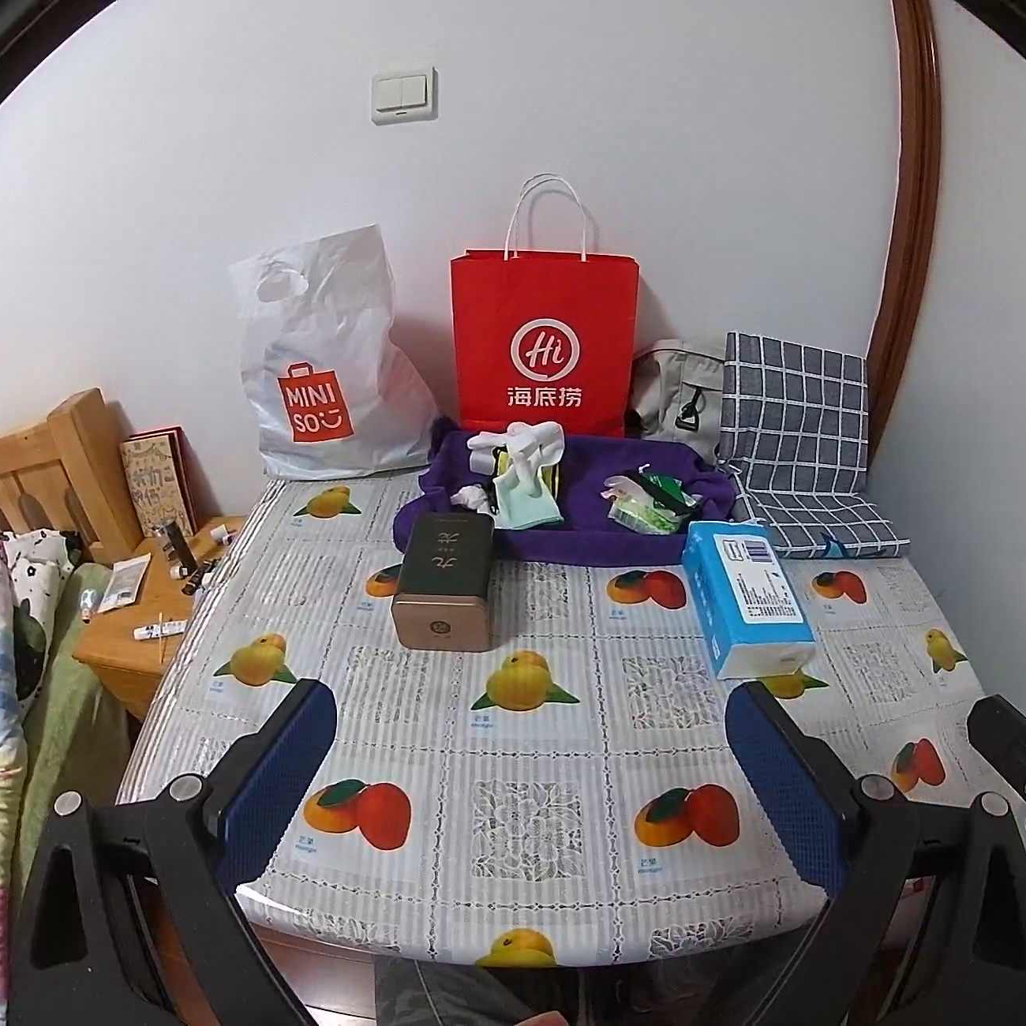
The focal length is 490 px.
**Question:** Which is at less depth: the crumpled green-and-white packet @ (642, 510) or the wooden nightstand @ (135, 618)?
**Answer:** The crumpled green-and-white packet.

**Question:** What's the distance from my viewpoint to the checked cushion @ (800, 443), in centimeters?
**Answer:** 59.3 centimeters.

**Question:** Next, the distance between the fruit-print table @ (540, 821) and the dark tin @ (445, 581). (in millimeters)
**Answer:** 209 millimeters.

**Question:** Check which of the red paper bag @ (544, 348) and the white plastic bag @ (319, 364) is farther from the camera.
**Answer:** The red paper bag.

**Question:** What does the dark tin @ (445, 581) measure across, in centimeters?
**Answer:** 7.8 centimeters.

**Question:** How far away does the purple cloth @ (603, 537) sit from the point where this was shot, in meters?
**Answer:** 0.493 meters.

